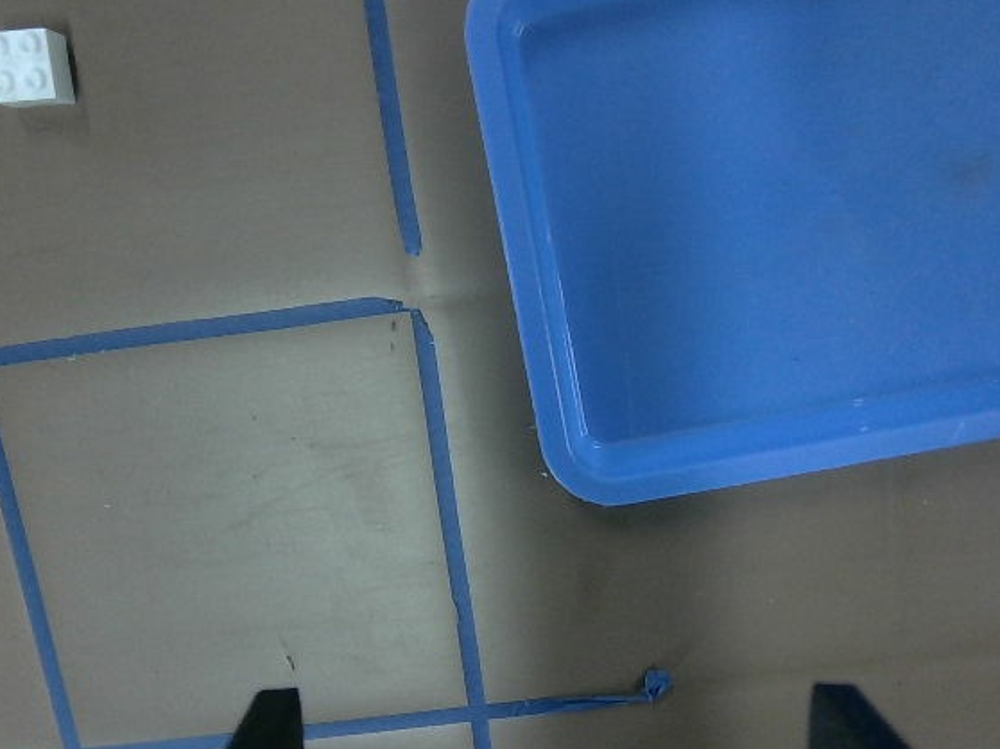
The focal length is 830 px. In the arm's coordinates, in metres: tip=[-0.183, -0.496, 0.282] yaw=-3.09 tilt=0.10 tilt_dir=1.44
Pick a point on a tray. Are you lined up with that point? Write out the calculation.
Tray: pixel (527, 323)
Going straight down, the gripper lands at: (530, 410)
Offset right in the picture ≈ -0.001 m
Offset up in the picture ≈ 0.043 m
Picture right, in the arm's axes = (cos(yaw), sin(yaw)) = (cos(-3.09), sin(-3.09)) = (-0.999, -0.052)
Picture up, in the arm's axes = (-sin(yaw), cos(yaw)) = (0.052, -0.999)
Move = offset right × picture right + offset up × picture up = -0.001 × (-0.999, -0.052) + 0.043 × (0.052, -0.999) = (0.003, -0.043) m
New position = tip + move = (-0.183, -0.496) + (0.003, -0.043) = (-0.180, -0.539) m
Distance to move = √(0.003² + (-0.043)²) = 0.043 m
Lined up (within 0.02 m)? 0.043 ≥ 0.02, so no
